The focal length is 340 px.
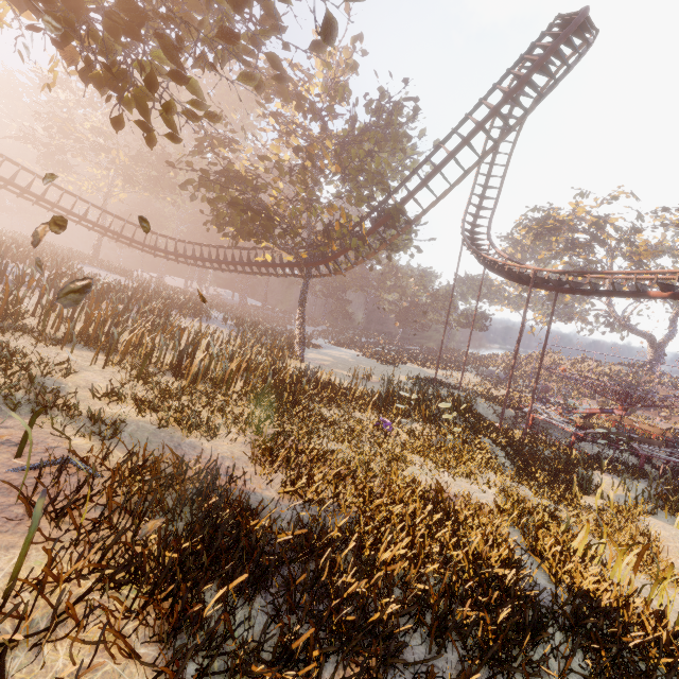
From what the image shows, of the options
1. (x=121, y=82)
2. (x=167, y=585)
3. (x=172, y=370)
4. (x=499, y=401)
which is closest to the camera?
(x=167, y=585)

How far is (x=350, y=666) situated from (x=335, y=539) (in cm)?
182

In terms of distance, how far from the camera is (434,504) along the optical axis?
7371 mm

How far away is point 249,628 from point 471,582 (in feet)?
9.54

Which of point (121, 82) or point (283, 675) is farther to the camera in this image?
point (121, 82)

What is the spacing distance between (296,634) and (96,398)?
6151 millimetres

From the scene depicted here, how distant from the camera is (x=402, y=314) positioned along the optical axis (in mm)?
65125

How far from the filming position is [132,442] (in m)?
5.71

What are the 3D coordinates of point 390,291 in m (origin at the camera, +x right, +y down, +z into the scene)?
(11.75, -11.02, 77.50)

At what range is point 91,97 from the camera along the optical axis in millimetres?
37781

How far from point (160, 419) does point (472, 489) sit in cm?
814

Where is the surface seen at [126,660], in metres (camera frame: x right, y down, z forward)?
(-1.59, 2.40, 2.54)

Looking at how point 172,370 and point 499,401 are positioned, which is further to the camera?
point 499,401

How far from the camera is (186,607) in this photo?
3.02 metres

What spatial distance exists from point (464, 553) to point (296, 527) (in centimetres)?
259

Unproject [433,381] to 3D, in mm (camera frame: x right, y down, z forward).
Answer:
(7852, 3504, 28391)

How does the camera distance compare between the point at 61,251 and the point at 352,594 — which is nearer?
the point at 352,594

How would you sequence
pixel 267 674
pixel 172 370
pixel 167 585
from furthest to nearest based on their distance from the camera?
1. pixel 172 370
2. pixel 167 585
3. pixel 267 674

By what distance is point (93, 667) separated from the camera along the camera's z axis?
88.5 inches

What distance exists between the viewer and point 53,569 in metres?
2.91

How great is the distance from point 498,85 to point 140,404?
67.6ft

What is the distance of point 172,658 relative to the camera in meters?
2.37

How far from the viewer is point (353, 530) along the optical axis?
5320mm
